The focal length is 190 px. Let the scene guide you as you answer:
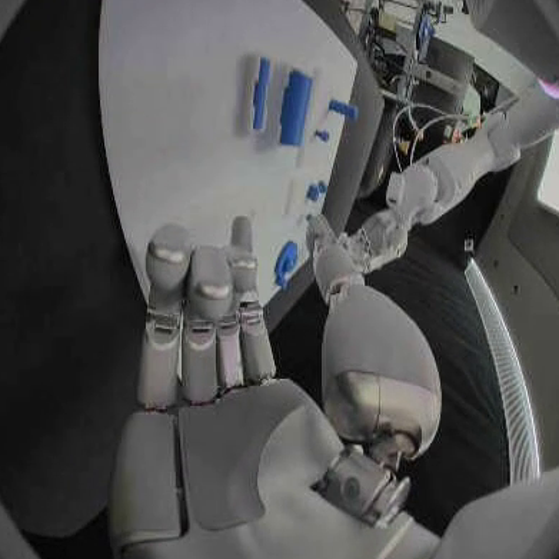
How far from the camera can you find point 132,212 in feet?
0.345

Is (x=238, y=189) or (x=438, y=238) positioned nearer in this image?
(x=238, y=189)

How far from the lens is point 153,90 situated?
78mm

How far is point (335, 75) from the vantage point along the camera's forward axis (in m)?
0.210

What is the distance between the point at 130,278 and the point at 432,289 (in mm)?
2134

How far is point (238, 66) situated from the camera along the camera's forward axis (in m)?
0.112

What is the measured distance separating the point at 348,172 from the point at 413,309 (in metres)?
1.291

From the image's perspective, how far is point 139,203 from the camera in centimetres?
10.7

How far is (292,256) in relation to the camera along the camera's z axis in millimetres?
357

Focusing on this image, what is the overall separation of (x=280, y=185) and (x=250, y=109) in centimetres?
10.0

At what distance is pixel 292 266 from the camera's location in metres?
0.372

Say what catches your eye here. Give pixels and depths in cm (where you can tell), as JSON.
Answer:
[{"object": "board", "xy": [182, 57]}, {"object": "gear", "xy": [286, 265], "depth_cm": 35.4}]

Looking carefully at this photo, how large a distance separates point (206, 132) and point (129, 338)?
168 mm

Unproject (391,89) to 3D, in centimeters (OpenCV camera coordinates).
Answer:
(85.3, -114.4, 102.8)

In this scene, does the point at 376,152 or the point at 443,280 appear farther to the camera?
the point at 443,280

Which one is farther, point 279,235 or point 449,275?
point 449,275

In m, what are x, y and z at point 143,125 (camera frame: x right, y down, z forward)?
(-0.084, -0.076, 0.085)

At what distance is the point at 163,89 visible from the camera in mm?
83
